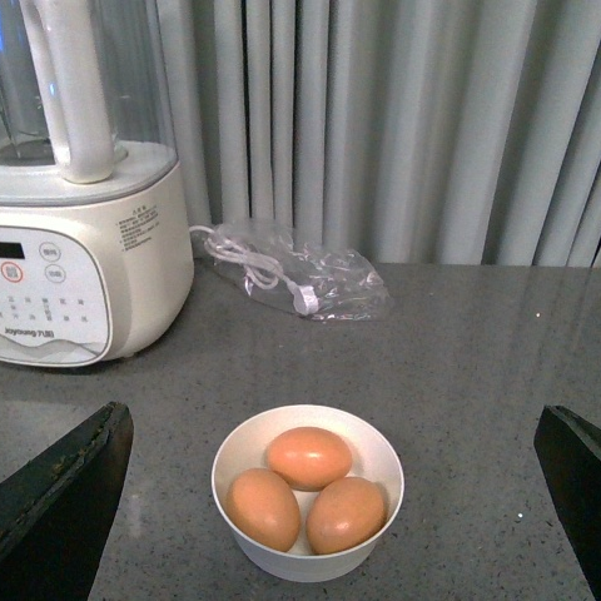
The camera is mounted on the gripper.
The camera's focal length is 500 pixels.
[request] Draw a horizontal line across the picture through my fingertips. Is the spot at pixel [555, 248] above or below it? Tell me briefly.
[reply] The spot at pixel [555, 248] appears above the fingertips in the picture.
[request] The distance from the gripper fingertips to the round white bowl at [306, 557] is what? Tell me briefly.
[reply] My estimate: 7.6 inches.
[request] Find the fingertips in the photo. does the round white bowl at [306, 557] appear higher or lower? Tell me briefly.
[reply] In the photo, the round white bowl at [306, 557] appears lower than the fingertips.
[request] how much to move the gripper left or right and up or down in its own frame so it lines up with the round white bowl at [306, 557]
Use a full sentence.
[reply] Move the gripper 0.1 inches to the right and 6.9 inches down.
